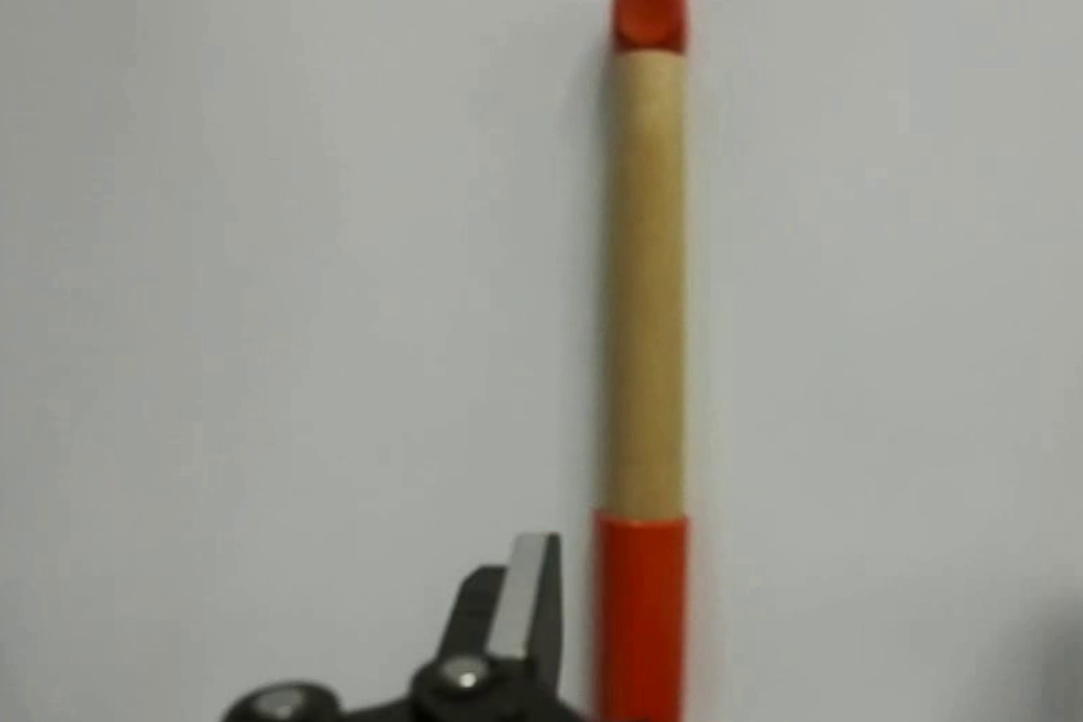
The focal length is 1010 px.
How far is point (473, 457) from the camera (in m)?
0.197
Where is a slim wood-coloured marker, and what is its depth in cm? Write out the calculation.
Location: (646, 290)
Edge pixels: (604, 354), (686, 356)
Size in pixels = √((686 − 604)² + (356 − 354)²) = 82 px
Physical size ≈ 1.5 cm
Distance from the camera = focal length × physical size / size in pixels = 1010 × 1.5 / 82 = 18.5 cm
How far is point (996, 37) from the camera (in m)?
0.172
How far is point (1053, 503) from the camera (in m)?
0.181
